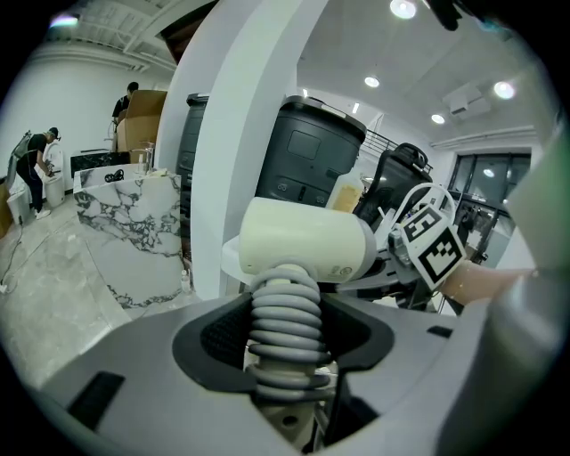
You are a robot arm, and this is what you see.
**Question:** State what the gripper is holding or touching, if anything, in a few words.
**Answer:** A white hair-dryer-like object wrapped in grey coils

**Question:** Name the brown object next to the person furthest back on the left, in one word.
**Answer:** Box

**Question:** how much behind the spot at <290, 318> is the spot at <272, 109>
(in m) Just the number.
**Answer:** 0.403

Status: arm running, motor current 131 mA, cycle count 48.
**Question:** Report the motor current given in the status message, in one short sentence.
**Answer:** The motor current is 131 mA.

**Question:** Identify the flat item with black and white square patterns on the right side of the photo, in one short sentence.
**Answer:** It is a printed fiducial marker.

